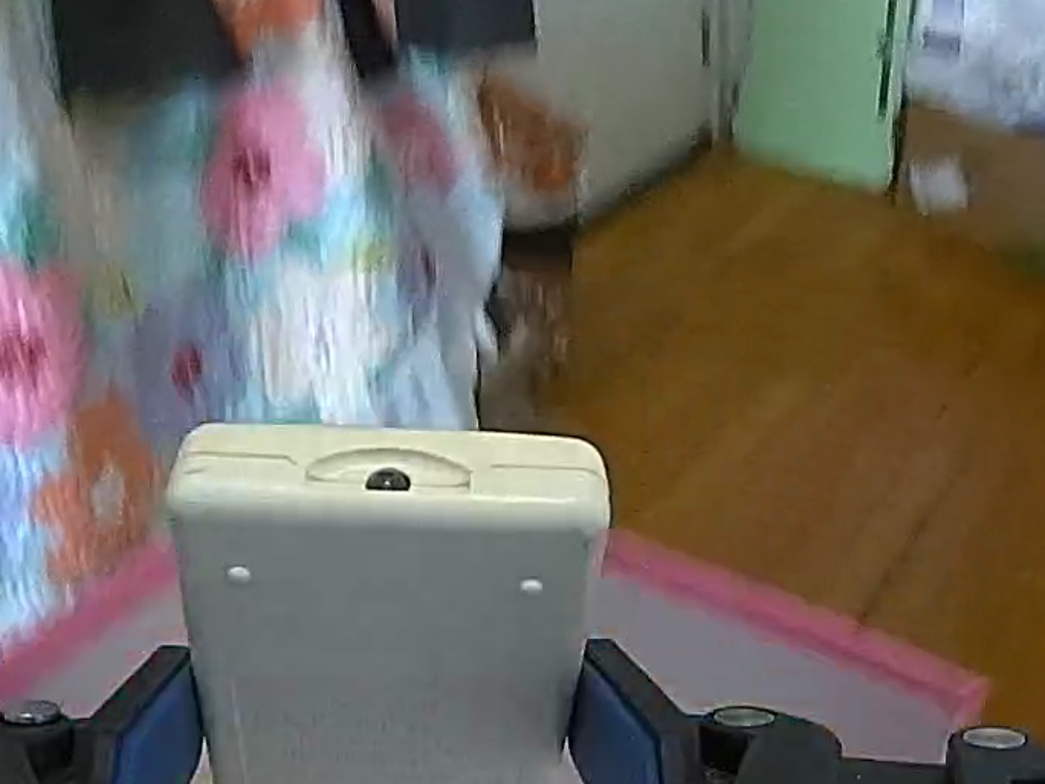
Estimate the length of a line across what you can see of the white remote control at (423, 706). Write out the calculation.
Actual span: about 4.1 cm
Edges: (202, 706), (570, 706)
Span in pixels = 570 - 202 = 368 px
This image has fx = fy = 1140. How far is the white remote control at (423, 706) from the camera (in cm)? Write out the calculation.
Depth = focal length * actual span / span in pixels = 1140 * 4.1 / 368 = 12.7 cm
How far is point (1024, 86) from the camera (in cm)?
172.2
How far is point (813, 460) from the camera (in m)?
1.50
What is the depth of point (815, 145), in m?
2.27
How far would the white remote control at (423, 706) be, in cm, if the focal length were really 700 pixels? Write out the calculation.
Depth = focal length * actual span / span in pixels = 700 * 4.1 / 368 = 7.8 cm
